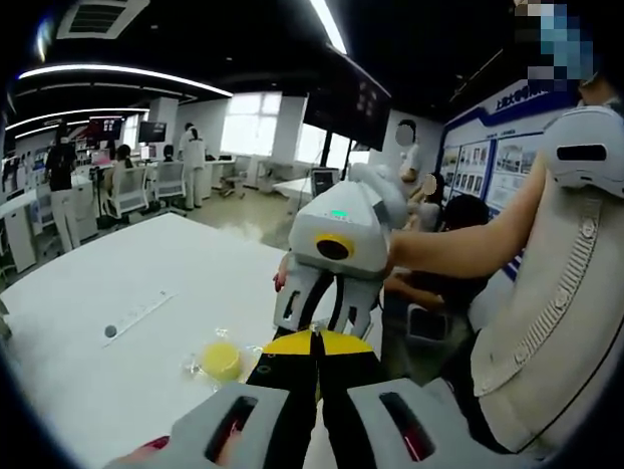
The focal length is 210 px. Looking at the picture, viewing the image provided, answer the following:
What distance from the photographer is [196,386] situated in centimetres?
28.6

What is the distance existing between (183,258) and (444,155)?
14.604 feet

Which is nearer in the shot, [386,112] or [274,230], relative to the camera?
[386,112]

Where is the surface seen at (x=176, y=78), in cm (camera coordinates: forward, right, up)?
(277.5, -281.0, 316.2)

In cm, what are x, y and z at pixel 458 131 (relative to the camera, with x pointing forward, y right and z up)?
(267.2, 251.1, 176.8)

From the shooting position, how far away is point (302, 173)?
15.854 feet

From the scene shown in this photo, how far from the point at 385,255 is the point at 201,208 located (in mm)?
4032

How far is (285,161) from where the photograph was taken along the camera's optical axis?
4968mm

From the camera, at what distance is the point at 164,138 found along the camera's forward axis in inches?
107.48

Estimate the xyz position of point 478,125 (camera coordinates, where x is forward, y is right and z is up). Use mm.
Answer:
(1971, 2299, 1516)

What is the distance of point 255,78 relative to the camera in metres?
3.825

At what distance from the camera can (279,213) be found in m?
3.994

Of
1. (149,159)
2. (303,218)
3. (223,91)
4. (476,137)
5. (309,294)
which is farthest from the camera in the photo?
(223,91)

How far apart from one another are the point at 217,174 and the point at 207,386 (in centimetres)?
485.7

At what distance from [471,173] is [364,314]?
303.2 centimetres

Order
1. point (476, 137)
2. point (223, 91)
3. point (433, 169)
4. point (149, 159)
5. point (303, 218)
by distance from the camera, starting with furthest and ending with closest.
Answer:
point (223, 91) > point (433, 169) > point (149, 159) > point (476, 137) > point (303, 218)

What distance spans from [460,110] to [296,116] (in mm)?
3695

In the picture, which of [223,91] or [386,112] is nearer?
[386,112]

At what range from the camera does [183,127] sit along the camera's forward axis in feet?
16.978

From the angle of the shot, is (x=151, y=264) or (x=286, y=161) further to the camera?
(x=286, y=161)

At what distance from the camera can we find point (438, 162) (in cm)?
369.9

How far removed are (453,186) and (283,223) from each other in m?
2.884

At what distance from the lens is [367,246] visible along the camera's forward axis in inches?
5.48
